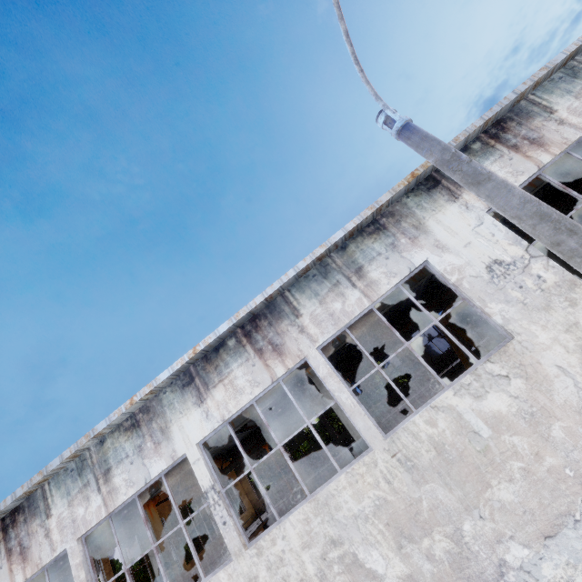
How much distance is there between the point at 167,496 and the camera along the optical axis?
17297mm

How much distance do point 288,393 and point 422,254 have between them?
5.12 m

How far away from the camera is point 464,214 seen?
25.6ft

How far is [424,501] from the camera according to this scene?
20.0 feet

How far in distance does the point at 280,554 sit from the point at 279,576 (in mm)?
402

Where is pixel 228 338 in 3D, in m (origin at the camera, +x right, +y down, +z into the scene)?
(-1.81, 1.39, 8.46)

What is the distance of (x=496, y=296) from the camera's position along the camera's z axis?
6.95 metres

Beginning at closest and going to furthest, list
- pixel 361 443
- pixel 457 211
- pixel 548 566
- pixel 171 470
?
pixel 548 566 → pixel 457 211 → pixel 361 443 → pixel 171 470

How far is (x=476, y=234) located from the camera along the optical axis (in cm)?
754

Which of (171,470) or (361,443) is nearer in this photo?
(361,443)

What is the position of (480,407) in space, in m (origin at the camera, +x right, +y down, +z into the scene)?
(4.13, 2.55, 6.34)

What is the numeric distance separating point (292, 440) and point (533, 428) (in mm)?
29782

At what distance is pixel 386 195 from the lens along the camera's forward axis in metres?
8.09

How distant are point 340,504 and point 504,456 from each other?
141 inches

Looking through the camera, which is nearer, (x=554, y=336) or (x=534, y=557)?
(x=534, y=557)

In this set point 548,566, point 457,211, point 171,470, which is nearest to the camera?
point 548,566

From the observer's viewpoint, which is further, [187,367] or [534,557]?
[187,367]

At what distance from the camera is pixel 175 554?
15328 mm

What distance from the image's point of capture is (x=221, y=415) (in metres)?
7.81

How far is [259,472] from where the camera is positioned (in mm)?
30359

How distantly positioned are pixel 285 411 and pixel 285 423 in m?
1.07

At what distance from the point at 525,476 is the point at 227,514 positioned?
6516 mm

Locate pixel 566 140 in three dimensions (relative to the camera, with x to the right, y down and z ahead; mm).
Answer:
(7291, -3976, 7688)
